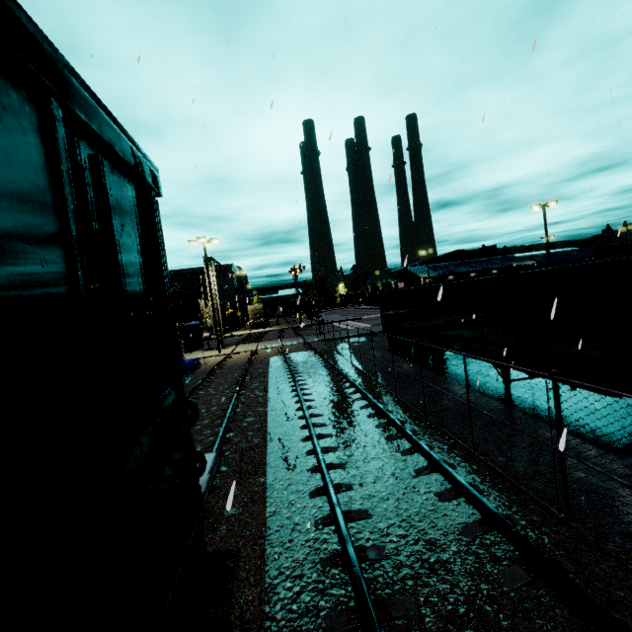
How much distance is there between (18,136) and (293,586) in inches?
197

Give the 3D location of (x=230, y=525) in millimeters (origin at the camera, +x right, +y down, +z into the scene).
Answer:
(-1389, 3411, 5137)

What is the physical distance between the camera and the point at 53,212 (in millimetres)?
1586

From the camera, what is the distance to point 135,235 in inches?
100

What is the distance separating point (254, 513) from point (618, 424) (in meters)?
8.71

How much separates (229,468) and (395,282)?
68280mm

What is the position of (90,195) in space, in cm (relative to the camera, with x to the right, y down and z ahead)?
(-139, -75, 195)

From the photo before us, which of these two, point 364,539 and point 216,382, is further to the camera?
point 216,382

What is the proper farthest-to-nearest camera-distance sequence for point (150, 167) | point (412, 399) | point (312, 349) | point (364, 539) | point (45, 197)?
point (312, 349) → point (412, 399) → point (364, 539) → point (150, 167) → point (45, 197)

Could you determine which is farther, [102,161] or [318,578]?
[318,578]

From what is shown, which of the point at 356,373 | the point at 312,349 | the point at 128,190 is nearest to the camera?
the point at 128,190

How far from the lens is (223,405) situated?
38.6ft

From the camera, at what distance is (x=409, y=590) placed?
3633 mm

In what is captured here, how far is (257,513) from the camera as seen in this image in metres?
5.45

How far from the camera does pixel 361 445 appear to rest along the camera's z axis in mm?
7250

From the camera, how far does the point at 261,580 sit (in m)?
4.13

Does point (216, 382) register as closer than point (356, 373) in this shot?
No

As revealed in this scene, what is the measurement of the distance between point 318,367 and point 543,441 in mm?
12181

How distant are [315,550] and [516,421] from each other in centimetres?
679

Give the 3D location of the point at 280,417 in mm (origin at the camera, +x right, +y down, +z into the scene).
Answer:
(-1104, 3188, 9953)

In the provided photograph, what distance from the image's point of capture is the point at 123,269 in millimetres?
2262

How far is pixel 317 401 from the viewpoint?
10.9 metres

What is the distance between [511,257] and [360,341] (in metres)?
55.4
